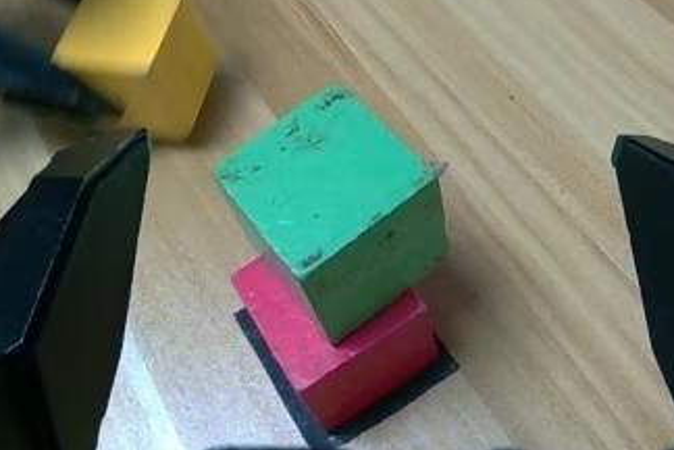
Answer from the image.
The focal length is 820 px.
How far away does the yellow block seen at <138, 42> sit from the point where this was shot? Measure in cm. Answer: 29 cm
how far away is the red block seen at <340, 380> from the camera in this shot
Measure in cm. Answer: 22 cm
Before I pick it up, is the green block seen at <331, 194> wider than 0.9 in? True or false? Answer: true
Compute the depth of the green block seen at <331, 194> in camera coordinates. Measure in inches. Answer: 8 in
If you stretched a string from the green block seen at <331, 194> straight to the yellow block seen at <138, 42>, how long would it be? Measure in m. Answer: 0.12 m
